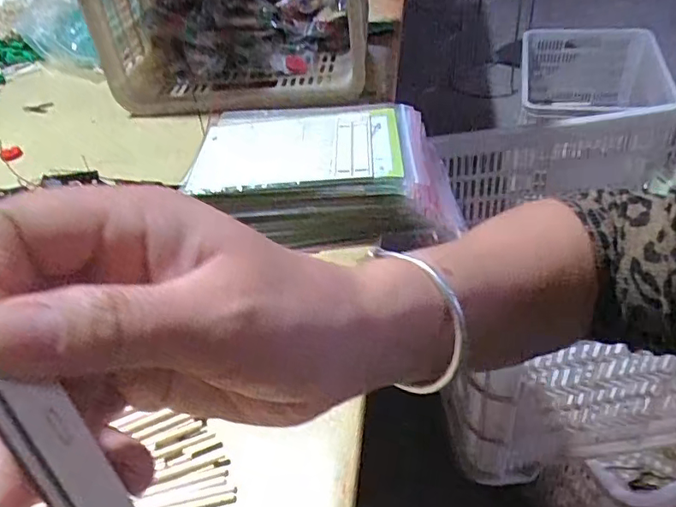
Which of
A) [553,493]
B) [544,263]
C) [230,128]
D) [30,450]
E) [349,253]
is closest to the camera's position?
[30,450]

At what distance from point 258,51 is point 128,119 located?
0.223 meters

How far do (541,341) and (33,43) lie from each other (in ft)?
3.479

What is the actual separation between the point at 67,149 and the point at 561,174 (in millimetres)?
781

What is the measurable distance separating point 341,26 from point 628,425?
690mm

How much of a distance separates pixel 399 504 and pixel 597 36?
2.030 m

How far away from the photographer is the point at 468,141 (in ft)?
2.914

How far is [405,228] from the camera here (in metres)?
0.571

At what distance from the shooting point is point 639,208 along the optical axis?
0.310 m

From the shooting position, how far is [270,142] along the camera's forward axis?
60.8 centimetres

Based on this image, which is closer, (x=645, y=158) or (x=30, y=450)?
(x=30, y=450)

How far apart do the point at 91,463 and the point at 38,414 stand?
0.067ft

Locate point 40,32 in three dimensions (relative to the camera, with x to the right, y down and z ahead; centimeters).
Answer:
(-53.6, -39.7, 101.6)

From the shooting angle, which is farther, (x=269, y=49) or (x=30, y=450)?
(x=269, y=49)

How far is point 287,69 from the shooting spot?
2.774ft

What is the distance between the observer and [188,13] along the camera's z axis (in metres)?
0.864

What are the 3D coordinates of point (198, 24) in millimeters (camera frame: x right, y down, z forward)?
(-215, -354, 871)

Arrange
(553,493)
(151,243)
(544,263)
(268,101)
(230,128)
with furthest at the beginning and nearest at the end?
(553,493)
(268,101)
(230,128)
(544,263)
(151,243)

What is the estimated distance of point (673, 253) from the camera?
0.284 m

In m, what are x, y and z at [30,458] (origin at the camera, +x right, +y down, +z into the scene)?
(-0.076, 0.051, 0.140)

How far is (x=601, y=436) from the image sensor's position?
0.751 m

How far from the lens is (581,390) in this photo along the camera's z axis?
2.201 feet

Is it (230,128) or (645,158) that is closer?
(230,128)
